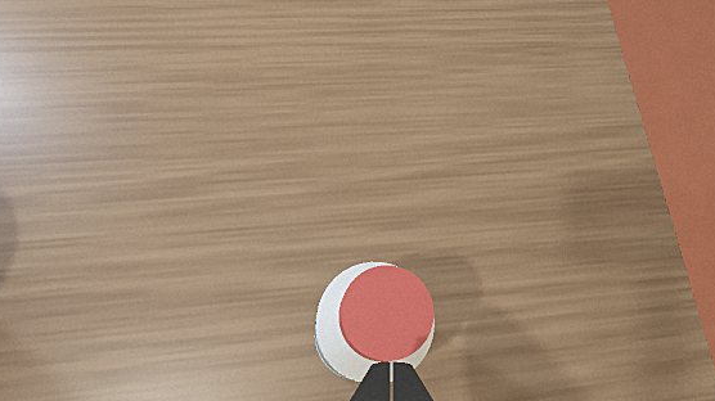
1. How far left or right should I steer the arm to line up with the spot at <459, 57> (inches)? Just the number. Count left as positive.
-1.6
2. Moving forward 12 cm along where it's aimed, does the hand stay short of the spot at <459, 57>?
yep
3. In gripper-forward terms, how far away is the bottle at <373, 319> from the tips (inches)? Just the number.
1.4
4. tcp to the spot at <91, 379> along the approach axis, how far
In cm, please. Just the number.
8.0
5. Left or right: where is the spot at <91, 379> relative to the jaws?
left
